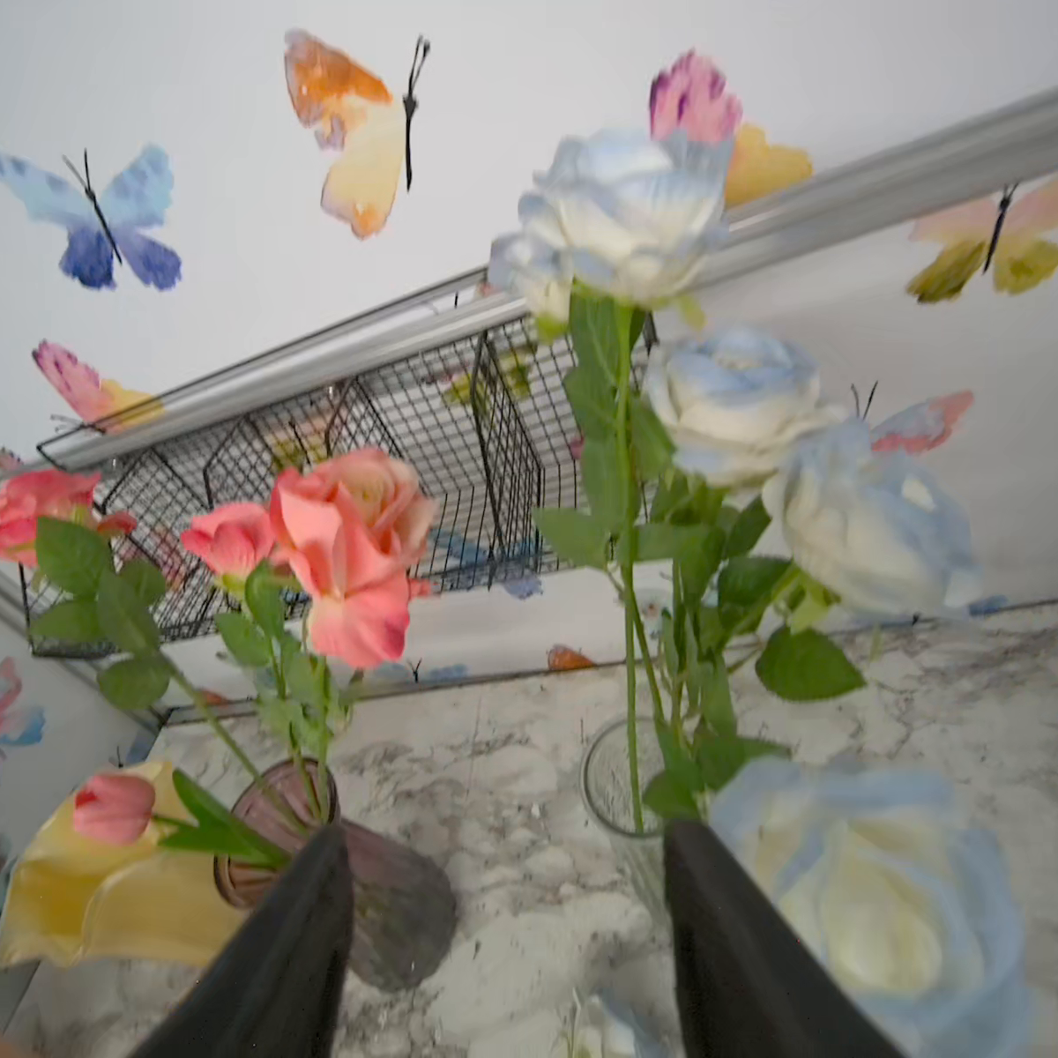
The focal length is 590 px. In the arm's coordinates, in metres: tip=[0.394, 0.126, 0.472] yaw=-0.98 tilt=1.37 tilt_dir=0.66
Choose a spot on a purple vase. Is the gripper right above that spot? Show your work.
Purple vase: pixel (404, 897)
Where the gripper would land: below the image
Gap right in the image: about -0.216 m
Gap up in the image: about 0.154 m
Image right, in the arm's axes = (cos(yaw), sin(yaw)) = (cos(-0.98), sin(-0.98)) = (0.557, -0.830)
Image up, in the arm's axes = (-sin(yaw), cos(yaw)) = (0.830, 0.557)
Move = gap right * image right + gap up * image up = -0.216 * (0.557, -0.830) + 0.154 * (0.830, 0.557) = (0.008, 0.265) m
Goal = tip + move = (0.394, 0.126) + (0.008, 0.265) = (0.402, 0.391) m
Distance to move = sqrt(0.008^2 + 0.265^2) = 0.265 m
Lined up (within 0.02 m)? 0.265 >= 0.02, so no
